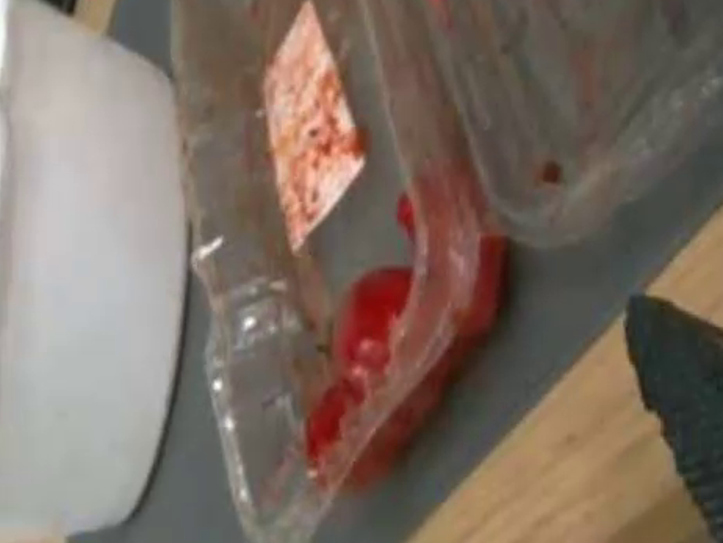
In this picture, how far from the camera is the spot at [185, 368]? 351 mm
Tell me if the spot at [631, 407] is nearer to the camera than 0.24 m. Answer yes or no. Yes
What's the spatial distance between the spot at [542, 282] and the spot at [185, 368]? 213 mm
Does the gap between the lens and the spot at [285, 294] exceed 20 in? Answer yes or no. No
